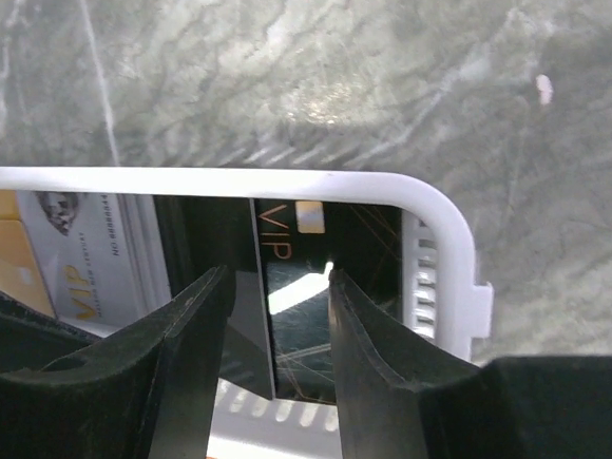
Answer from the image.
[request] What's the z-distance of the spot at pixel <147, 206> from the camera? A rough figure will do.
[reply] 17 centimeters
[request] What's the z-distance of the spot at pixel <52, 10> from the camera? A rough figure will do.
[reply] 17 centimeters
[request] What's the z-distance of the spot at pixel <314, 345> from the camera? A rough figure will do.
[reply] 17 centimeters
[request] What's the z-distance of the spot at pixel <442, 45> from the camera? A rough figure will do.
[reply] 13 centimeters
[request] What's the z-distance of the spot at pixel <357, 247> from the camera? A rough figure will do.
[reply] 15 centimeters
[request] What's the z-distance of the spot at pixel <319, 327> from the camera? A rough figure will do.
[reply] 16 centimeters
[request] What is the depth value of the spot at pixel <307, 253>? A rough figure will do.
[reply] 15 centimeters
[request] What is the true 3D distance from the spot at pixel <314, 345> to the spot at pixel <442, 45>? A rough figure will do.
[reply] 11 centimeters
